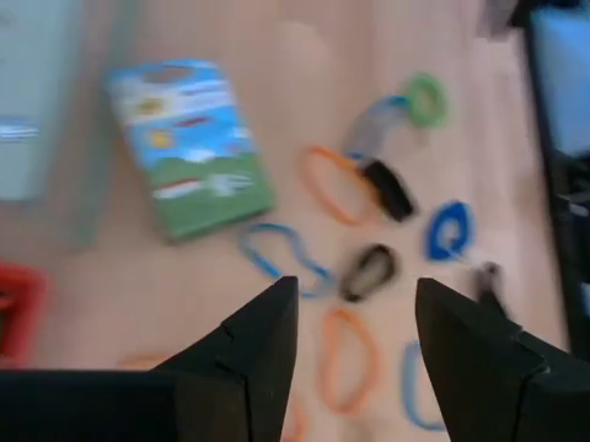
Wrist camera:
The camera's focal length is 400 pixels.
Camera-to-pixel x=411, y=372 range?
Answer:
approximately 29.8 centimeters
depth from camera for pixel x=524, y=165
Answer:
approximately 38.9 centimeters
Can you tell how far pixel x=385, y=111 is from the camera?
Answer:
approximately 35.0 centimeters
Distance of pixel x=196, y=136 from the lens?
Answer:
approximately 26.3 centimeters
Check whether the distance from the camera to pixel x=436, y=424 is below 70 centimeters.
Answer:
yes
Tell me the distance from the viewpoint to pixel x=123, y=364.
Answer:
approximately 24.4 centimeters
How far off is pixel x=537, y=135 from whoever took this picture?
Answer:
approximately 40.7 centimeters
